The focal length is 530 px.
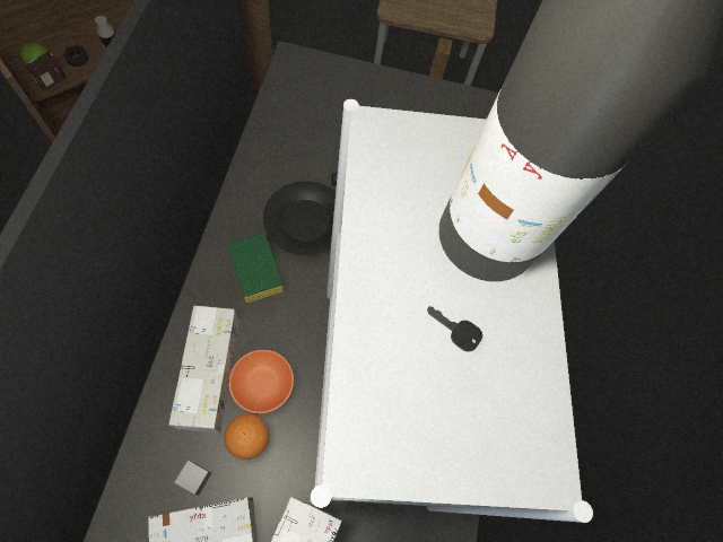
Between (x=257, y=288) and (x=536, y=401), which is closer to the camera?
(x=536, y=401)

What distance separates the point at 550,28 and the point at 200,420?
73.1 cm

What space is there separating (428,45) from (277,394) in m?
2.13

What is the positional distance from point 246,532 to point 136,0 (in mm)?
776

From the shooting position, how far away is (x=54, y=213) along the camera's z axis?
66.3cm

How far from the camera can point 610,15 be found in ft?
0.74

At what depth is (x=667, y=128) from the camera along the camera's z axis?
2456 millimetres

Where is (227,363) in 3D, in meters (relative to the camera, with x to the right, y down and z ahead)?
(-0.218, 0.150, 0.860)

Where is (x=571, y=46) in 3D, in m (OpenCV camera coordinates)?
(0.095, -0.102, 0.240)

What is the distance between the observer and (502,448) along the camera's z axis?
39.0cm

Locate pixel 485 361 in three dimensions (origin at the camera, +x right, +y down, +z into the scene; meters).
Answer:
(0.097, 0.072, 0.416)

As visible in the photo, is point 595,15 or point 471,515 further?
point 471,515

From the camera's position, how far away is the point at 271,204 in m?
1.02

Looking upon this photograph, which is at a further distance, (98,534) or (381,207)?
(98,534)

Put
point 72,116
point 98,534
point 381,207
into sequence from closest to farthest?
point 381,207
point 72,116
point 98,534

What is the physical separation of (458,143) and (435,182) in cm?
5.0

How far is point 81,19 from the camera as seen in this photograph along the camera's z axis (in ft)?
4.90

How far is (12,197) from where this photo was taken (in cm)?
201.0

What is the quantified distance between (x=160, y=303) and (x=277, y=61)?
588mm

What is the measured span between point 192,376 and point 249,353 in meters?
0.10

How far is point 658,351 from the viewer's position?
2003 mm

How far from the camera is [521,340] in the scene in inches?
16.77

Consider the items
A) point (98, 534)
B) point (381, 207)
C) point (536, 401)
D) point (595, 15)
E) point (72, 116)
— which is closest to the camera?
point (595, 15)
